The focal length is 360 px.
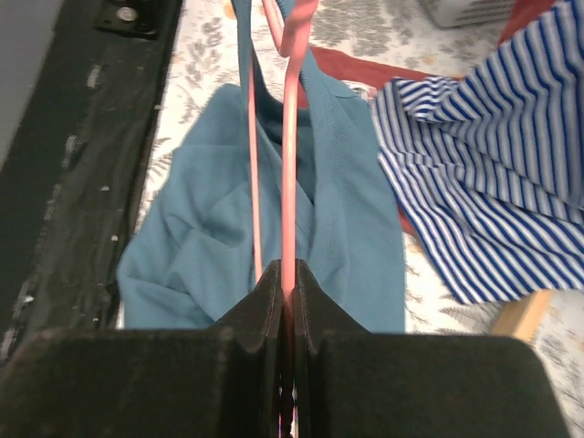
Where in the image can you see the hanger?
(287, 137)

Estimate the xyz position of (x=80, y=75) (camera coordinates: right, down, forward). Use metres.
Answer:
(-0.224, -0.157, 0.376)

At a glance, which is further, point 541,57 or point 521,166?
point 521,166

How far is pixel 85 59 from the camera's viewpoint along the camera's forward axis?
38.3 cm

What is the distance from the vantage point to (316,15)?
442 mm

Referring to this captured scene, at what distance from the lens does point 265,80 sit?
1.308 ft

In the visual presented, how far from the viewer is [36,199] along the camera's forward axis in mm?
324

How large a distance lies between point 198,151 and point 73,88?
0.546ft

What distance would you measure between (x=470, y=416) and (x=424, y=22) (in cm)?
53.3

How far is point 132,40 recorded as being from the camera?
0.399 metres

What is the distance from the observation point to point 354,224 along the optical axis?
1.014 feet

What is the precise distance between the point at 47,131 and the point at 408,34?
1.397 ft

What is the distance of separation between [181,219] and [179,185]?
29mm

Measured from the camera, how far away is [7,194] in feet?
1.059

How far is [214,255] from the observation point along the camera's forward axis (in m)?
0.270

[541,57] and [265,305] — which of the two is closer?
[265,305]

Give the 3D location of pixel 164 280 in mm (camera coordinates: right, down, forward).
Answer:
(-97, 44, 272)

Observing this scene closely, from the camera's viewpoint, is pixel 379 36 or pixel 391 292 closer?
pixel 391 292
